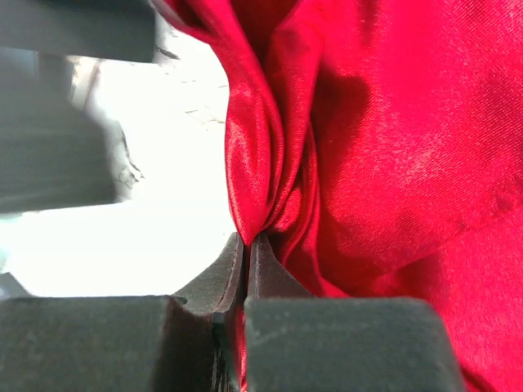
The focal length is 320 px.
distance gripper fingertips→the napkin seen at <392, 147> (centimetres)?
7.4

